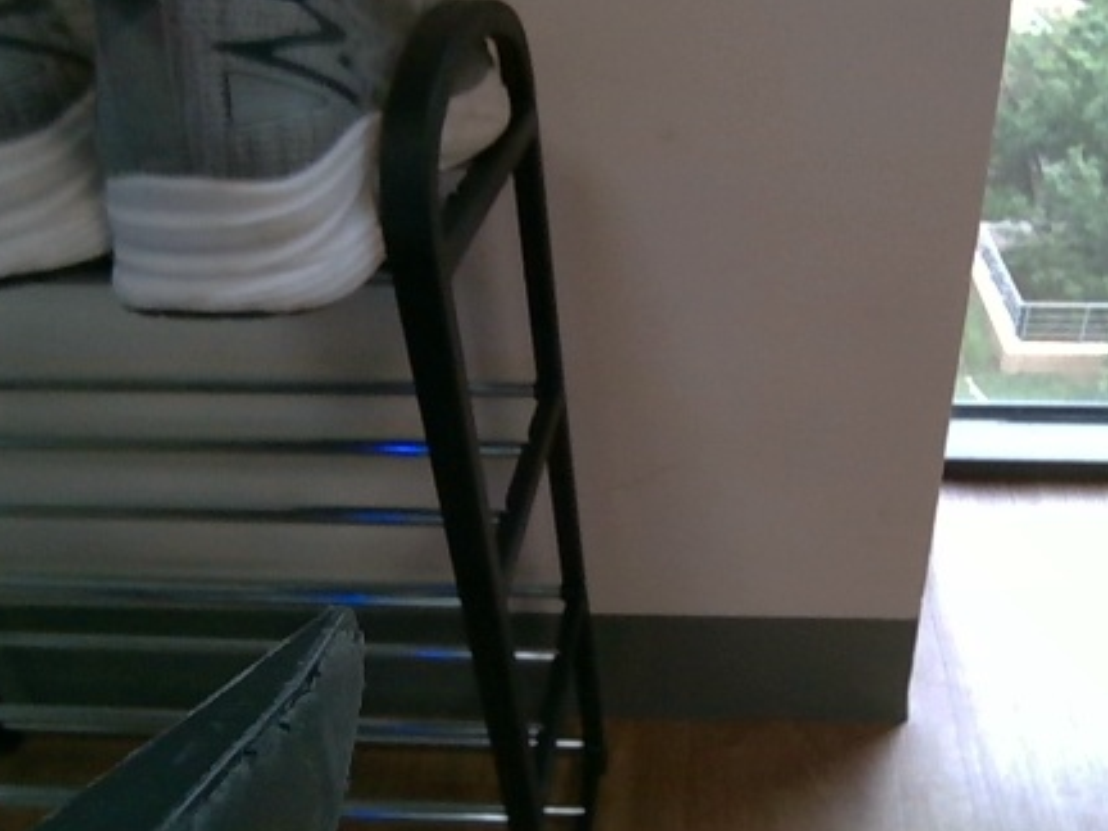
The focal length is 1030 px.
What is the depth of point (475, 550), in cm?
40.9
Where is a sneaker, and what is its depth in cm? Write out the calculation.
Pixel: (255, 32)
Edge pixels: (98, 106), (385, 85)
Apparent size = √((385 - 98)² + (106 - 85)²) = 288 px
Real size ≈ 8.2 cm
Distance from the camera = focal length · real size / apparent size = 1030 · 8.2 / 288 = 29.3 cm
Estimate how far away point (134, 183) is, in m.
0.296
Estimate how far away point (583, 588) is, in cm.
64.3
